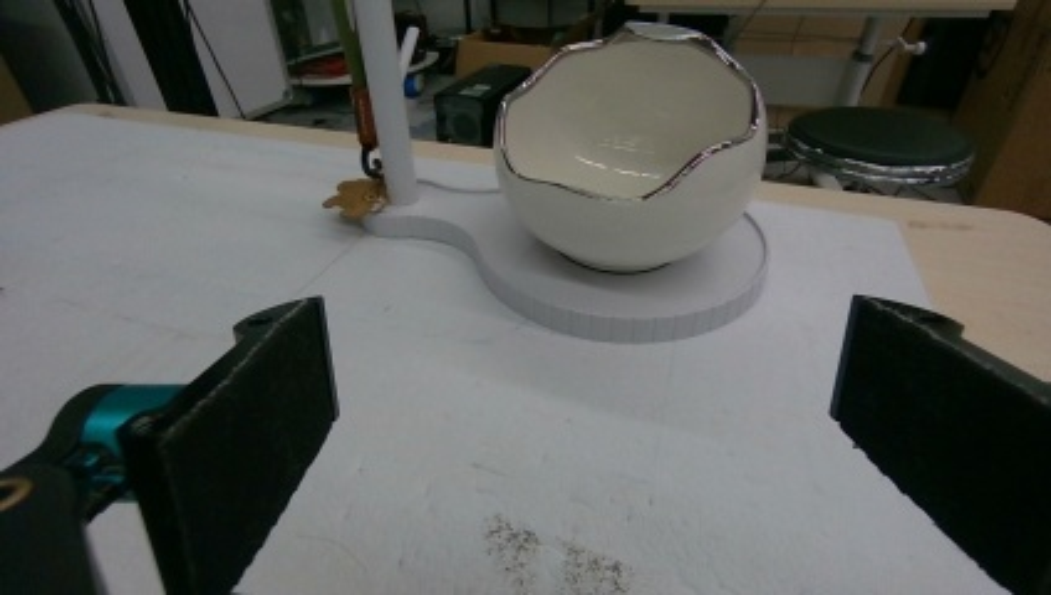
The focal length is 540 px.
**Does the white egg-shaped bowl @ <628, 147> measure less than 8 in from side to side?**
yep

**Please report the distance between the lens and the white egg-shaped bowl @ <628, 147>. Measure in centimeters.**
approx. 31.4 cm

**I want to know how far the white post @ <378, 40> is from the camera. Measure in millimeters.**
approx. 294 mm

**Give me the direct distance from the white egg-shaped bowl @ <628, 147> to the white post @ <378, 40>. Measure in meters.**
approx. 0.152 m

